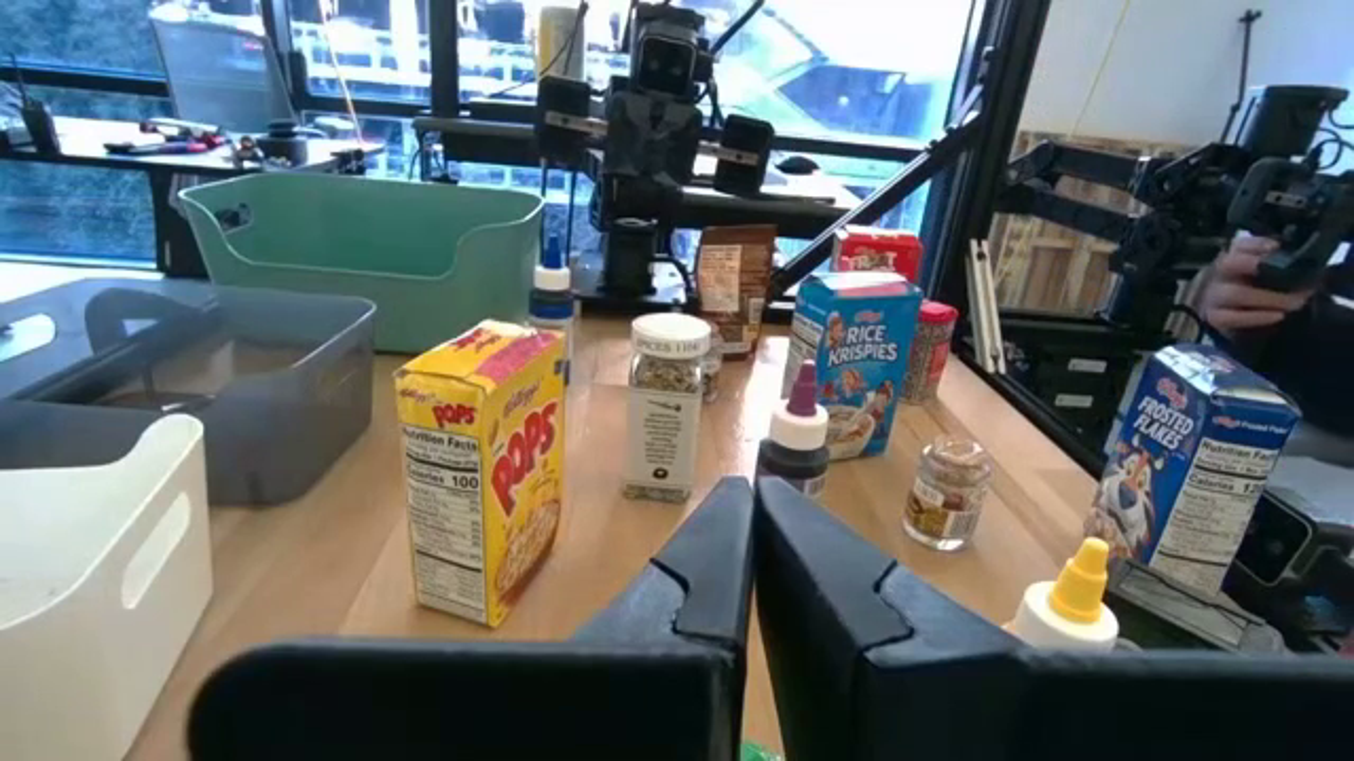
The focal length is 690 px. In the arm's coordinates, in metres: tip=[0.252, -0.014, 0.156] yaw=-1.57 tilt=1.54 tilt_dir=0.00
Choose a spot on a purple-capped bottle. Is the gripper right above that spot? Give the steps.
Purple-capped bottle: at (792, 453)
Going straight down, the gripper lands: below the picture
Gap right in the picture ~ 0.051 m
Gap up in the picture ~ 0.199 m
Picture right, in the arm's axes = (cos(yaw), sin(yaw)) = (cos(-1.57), sin(-1.57)) = (0.001, -1.000)
Picture up, in the arm's axes = (-sin(yaw), cos(yaw)) = (1.000, 0.001)
Move = gap right * picture right + gap up * picture up = 0.051 * (0.001, -1.000) + 0.199 * (1.000, 0.001) = (0.199, -0.051) m
Goal = tip + move = (0.252, -0.014) + (0.199, -0.051) = (0.451, -0.065) m
Distance to move = sqrt(0.199**2 + (-0.051)**2) = 0.205 m
Lined up (within 0.02 m)? 0.205 >= 0.02, so no
